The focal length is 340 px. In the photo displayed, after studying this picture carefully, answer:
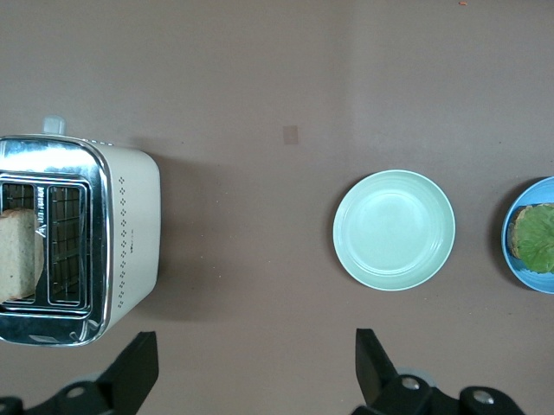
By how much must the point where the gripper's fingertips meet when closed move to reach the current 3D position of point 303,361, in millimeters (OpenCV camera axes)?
(52, 203, 423)

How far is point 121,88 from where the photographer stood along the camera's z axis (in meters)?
0.538

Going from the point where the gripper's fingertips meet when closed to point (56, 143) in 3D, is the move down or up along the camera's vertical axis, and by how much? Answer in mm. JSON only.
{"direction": "up", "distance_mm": 137}

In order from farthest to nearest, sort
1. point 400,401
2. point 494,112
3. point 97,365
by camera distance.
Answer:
point 97,365 → point 494,112 → point 400,401

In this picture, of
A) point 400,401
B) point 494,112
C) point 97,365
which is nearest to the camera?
point 400,401

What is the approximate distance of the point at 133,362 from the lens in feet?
0.411

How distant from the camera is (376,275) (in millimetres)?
559

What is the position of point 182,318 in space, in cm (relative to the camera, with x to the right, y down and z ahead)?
(-16.9, 18.6, 57.9)

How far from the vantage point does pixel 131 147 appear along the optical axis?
0.547 meters

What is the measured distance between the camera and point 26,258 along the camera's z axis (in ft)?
1.252

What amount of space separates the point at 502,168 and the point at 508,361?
0.342 m

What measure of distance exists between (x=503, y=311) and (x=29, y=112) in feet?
2.837

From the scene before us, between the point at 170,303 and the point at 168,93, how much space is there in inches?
13.85

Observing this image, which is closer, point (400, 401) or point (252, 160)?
point (400, 401)

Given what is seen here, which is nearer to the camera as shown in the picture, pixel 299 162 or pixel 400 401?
pixel 400 401

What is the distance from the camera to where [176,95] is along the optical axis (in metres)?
0.540

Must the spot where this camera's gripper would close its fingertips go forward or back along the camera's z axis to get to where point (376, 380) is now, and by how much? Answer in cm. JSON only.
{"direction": "back", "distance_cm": 4.9}

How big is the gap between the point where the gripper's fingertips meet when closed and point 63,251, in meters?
0.340

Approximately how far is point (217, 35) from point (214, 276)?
39.4 centimetres

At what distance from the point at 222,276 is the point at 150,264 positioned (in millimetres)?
123

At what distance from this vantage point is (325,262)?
0.569 metres

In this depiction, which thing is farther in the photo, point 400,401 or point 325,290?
point 325,290

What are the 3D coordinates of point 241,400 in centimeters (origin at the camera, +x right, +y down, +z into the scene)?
(-6.8, 33.9, 59.6)

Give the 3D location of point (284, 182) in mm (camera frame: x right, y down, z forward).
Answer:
(8, -47, 555)

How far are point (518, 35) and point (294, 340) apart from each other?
0.619 meters

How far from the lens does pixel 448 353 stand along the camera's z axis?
58.6 centimetres

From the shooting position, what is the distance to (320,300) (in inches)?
22.67
